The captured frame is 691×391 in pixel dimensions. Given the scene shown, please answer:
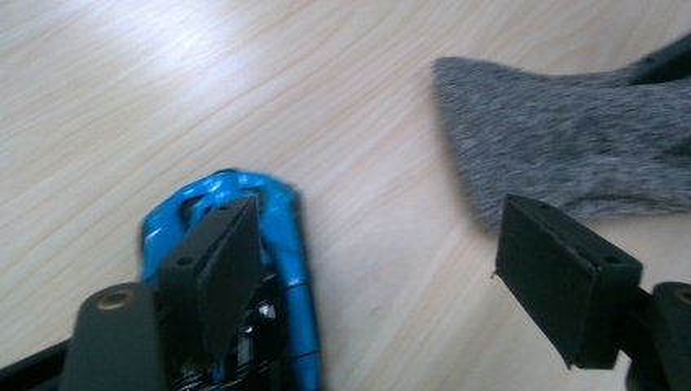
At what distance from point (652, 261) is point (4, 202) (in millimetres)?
315

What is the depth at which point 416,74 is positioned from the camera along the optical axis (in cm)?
21.8

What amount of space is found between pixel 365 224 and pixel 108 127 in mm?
152

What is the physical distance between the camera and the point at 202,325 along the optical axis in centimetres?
6.7

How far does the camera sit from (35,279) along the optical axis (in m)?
0.157

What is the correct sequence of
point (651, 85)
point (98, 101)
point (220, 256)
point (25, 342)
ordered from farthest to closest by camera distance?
1. point (98, 101)
2. point (651, 85)
3. point (25, 342)
4. point (220, 256)

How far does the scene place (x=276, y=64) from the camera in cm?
21.9

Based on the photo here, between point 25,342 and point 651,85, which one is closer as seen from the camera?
point 25,342

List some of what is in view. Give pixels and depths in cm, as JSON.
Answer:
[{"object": "sock", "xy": [571, 153], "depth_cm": 16.9}]

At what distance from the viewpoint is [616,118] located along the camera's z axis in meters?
0.165

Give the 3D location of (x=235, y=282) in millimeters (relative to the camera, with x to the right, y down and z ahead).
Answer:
(-26, 20, 82)

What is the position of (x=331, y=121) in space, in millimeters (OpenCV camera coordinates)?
(-8, -42, 200)

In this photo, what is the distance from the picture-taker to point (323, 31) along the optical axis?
0.233 m

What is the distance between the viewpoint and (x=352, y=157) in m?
0.189

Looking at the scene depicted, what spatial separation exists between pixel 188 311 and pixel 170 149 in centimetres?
14.6

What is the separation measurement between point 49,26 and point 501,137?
0.288 meters

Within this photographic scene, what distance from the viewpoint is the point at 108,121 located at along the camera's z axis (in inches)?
7.75

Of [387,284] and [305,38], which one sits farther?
[305,38]
